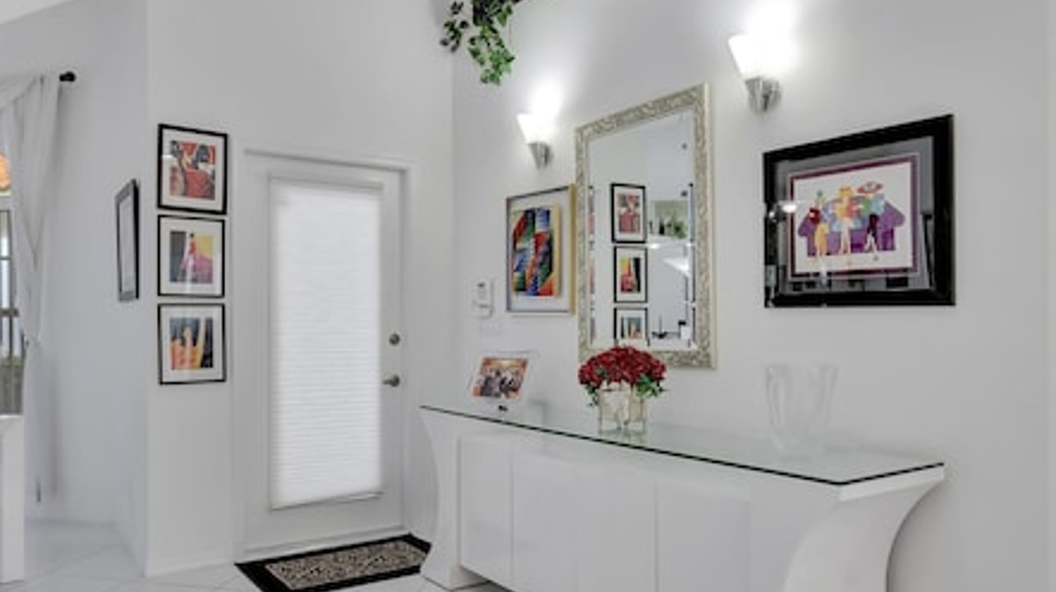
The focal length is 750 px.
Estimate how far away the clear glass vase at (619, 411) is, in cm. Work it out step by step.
Edge pixels: (596, 408), (647, 408)
Physical size ~ 18.4 cm
Size in pixels = 647 - 596 = 51 px
Depth = focal length * physical size / size in pixels = 750 * 18.4 / 51 = 270.6 cm
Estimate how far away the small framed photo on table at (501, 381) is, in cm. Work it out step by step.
Edge pixels: (471, 381), (526, 380)
Physical size ~ 25.7 cm
Size in pixels = sqrt((526 - 471)**2 + (381 - 380)**2) = 55 px
Depth = focal length * physical size / size in pixels = 750 * 25.7 / 55 = 350.5 cm
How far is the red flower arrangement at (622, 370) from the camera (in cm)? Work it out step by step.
Edge pixels: (578, 376), (667, 369)
Physical size ~ 31.2 cm
Size in pixels = sqrt((667 - 578)**2 + (376 - 369)**2) = 89 px
Depth = focal length * physical size / size in pixels = 750 * 31.2 / 89 = 262.9 cm
